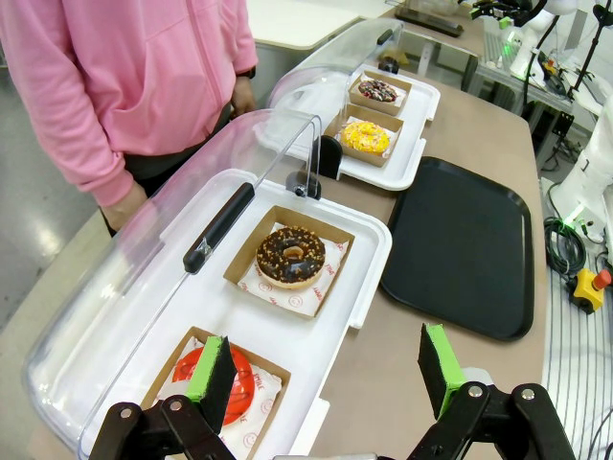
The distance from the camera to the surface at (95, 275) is 264 mm.
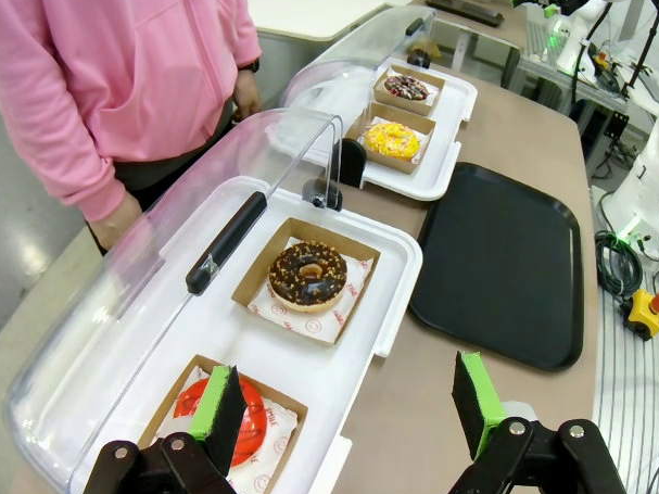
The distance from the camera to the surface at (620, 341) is 621 mm.
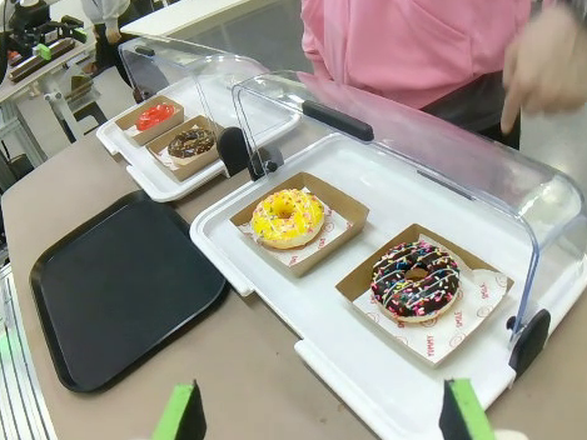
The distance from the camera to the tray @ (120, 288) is 602 mm.
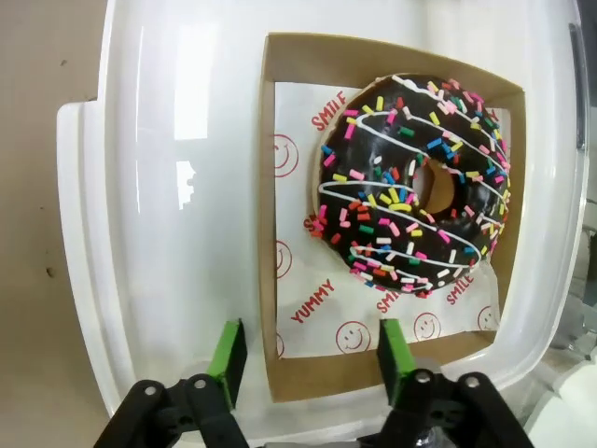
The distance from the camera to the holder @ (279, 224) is 136 mm.
